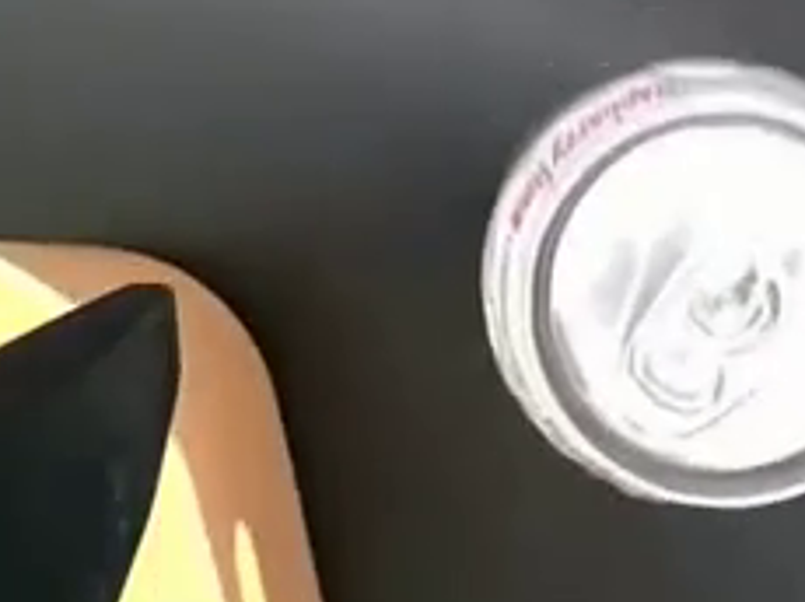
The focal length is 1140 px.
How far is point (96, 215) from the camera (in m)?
0.28
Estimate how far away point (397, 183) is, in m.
0.28
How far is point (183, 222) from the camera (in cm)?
28.2
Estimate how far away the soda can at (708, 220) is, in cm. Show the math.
True size ≈ 6.0 cm
Edges: (708, 61), (708, 505)
Size in pixels = 505 - 61 = 444 px
Depth = focal length * true size / size in pixels = 1140 * 6.0 / 444 = 15.4 cm
